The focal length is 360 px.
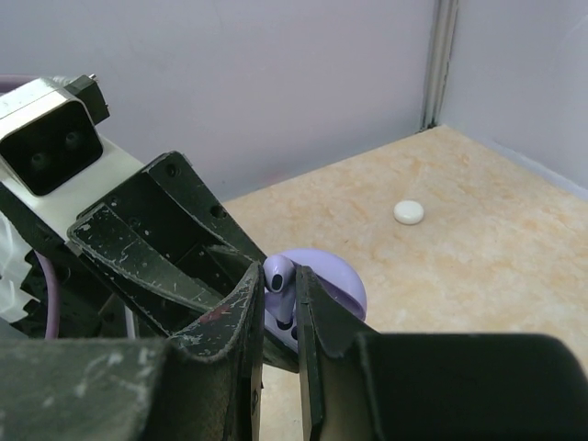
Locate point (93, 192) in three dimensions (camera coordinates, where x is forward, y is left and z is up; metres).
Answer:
(0.188, 0.106, 0.016)

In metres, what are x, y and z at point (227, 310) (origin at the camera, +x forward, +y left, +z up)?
(0.095, 0.018, -0.023)

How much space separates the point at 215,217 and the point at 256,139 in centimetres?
56.5

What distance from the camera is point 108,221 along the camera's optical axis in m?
0.171

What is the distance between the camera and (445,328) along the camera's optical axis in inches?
17.89

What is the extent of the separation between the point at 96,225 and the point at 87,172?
0.127ft

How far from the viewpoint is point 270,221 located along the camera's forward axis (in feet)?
2.113

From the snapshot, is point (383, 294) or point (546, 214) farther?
point (546, 214)

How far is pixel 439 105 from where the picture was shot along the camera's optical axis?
0.845 metres

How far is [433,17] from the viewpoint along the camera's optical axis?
28.83 inches

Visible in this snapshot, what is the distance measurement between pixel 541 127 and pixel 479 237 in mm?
262

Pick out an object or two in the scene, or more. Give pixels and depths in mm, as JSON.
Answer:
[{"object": "purple earbud", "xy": [279, 274], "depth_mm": 142}]

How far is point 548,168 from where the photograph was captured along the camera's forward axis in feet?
2.154

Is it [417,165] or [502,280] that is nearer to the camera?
[502,280]

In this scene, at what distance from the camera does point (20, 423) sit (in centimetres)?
2.9

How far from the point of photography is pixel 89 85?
0.178 meters

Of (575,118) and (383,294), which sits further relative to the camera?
(575,118)

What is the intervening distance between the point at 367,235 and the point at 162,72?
0.430 m
